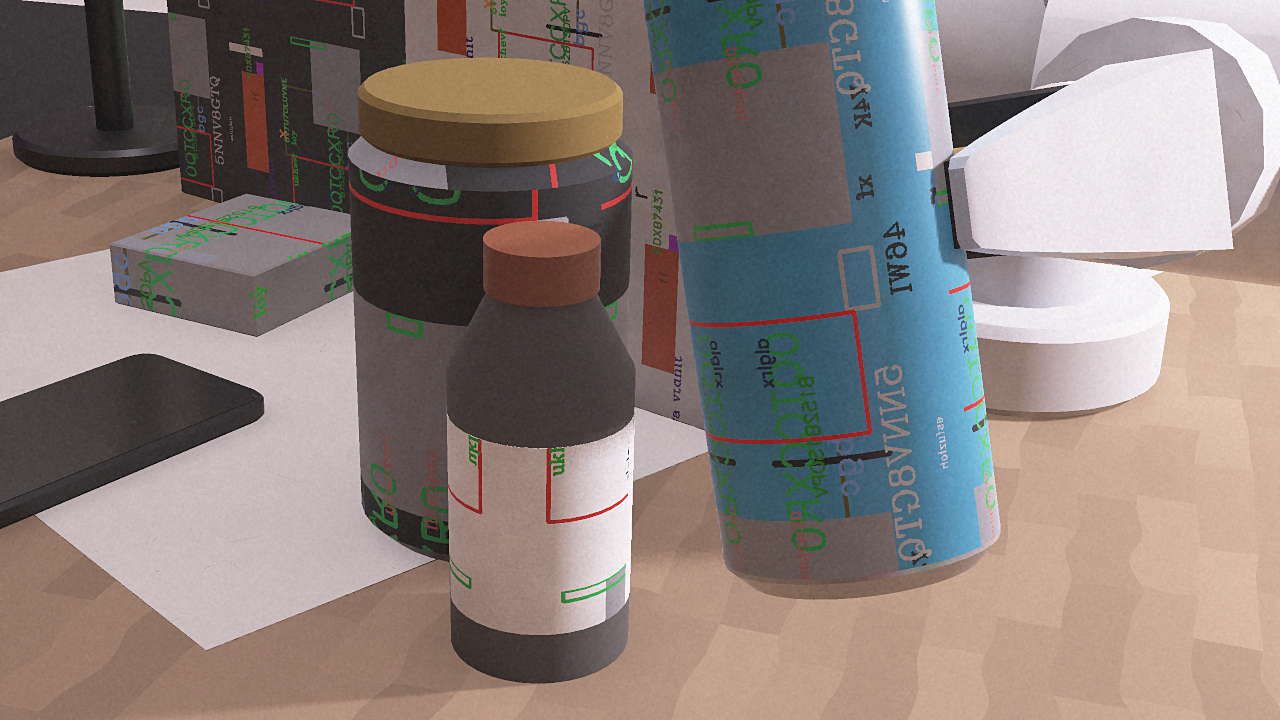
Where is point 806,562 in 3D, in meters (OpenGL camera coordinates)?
(0.030, -0.036, -0.298)

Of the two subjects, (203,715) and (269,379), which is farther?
(269,379)

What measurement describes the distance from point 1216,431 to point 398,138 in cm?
32.8

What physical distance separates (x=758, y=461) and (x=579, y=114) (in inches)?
7.25

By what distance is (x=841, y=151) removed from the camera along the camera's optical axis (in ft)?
0.939

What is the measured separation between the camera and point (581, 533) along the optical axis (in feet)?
1.412

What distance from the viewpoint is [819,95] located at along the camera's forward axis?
0.935ft

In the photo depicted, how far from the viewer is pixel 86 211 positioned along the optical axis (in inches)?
32.18

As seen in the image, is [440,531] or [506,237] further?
[440,531]

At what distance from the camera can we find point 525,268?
0.411m

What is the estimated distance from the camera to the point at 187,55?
0.815 meters

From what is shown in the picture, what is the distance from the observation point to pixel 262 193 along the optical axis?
2.665 feet

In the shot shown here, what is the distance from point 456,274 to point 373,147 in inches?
1.78

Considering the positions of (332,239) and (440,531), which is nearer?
(440,531)

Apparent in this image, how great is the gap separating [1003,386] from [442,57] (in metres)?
0.241

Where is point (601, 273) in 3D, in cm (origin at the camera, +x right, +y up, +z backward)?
(-1.1, 2.5, -47.8)

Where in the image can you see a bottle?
(540, 463)

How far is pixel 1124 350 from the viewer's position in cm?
61.2
